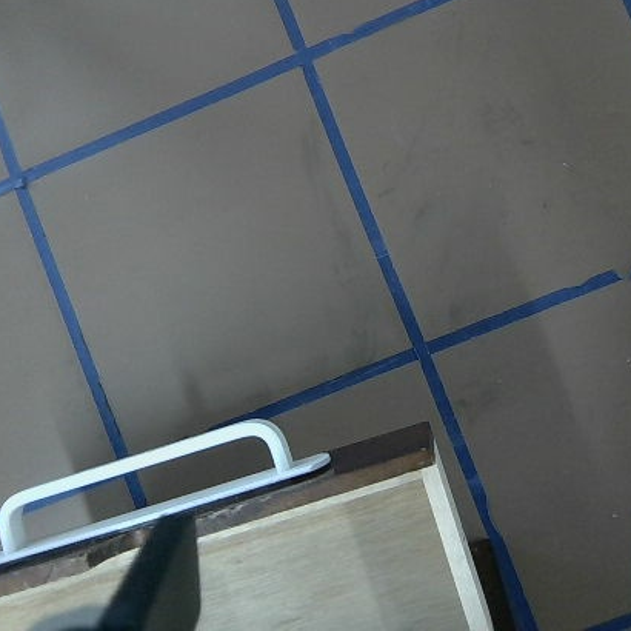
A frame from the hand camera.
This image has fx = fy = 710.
Question: The gripper tips — how far from the handle?
1) 46 centimeters 2) 24 centimeters 3) 89 centimeters
Answer: 2) 24 centimeters

